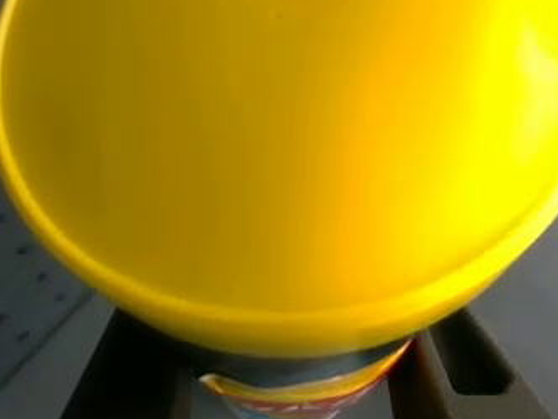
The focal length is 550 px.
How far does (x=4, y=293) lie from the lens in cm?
24.1

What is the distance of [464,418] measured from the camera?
0.251 feet

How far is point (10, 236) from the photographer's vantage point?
230mm

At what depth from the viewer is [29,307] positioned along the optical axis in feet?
0.85

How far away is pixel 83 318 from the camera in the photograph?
11.10 inches

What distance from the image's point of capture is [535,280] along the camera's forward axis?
0.931 ft

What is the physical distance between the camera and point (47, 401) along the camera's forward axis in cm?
25.8

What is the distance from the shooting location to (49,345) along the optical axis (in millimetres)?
274

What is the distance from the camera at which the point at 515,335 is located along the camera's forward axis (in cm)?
26.6
